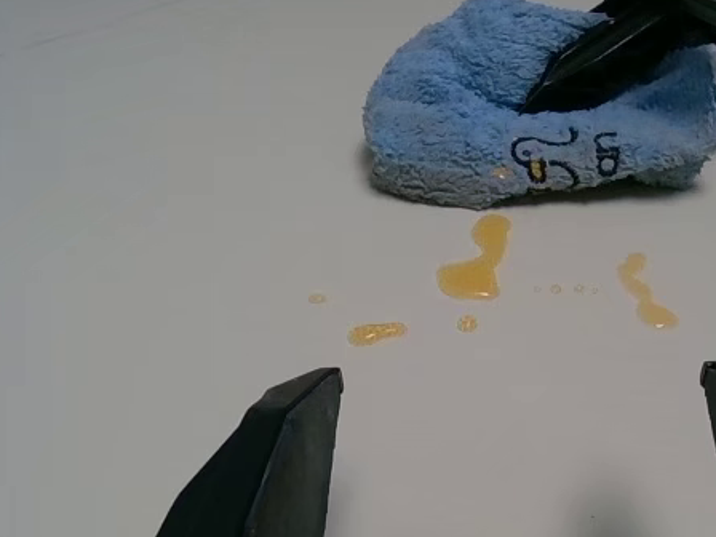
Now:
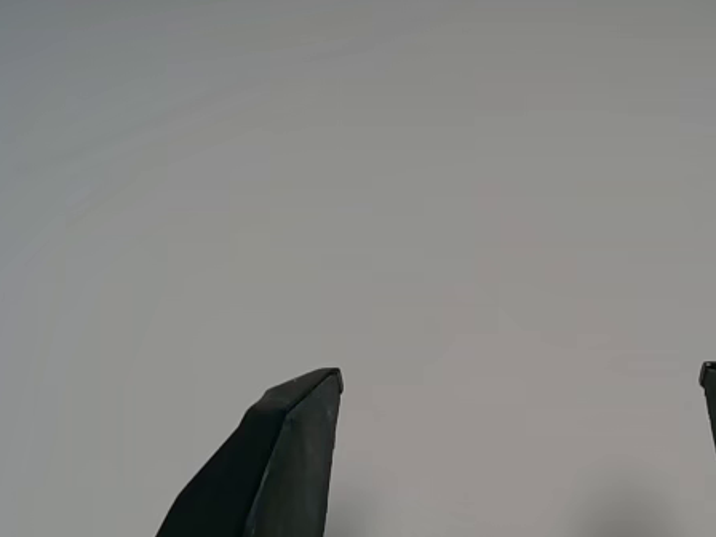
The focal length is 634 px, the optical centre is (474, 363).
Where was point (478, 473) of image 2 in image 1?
hidden
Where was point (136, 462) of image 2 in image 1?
out of view
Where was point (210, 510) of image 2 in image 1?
on the gripper
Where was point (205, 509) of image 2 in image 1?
on the gripper
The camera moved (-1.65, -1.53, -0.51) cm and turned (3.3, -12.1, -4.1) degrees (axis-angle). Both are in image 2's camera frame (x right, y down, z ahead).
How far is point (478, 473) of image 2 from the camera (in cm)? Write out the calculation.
In image 1: hidden, so can't triangulate
Depth ≈ 20.4 cm
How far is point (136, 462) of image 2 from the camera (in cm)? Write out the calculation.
In image 1: out of view, so can't triangulate
Depth ≈ 20.2 cm
